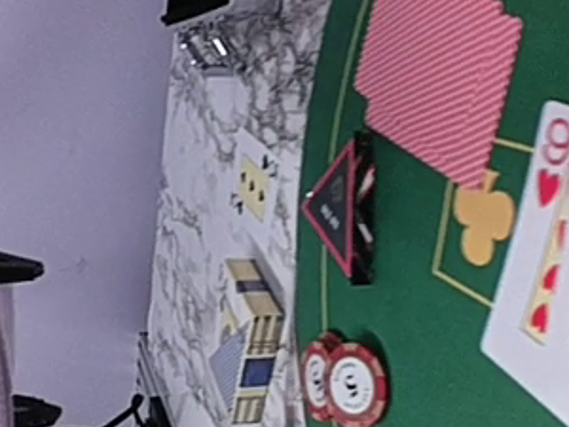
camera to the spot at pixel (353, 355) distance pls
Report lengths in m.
About 0.286 m
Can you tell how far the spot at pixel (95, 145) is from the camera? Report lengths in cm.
About 72.2 cm
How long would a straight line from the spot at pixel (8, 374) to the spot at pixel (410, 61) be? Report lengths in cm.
About 20.1 cm
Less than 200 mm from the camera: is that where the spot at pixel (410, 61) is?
No
